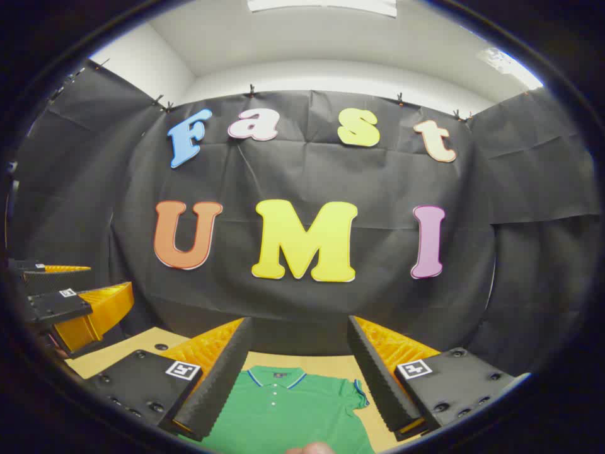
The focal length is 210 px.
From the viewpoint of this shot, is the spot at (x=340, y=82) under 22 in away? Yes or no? no
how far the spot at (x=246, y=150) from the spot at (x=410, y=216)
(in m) Around 0.714 m, point to point.
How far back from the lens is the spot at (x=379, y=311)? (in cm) It's 64.1 cm away.
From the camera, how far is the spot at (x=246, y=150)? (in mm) Around 757 mm.
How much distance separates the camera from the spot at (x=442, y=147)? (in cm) Estimated at 77.0 cm.
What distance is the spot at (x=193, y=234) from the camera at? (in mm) The spot at (x=193, y=234) sits about 685 mm away.
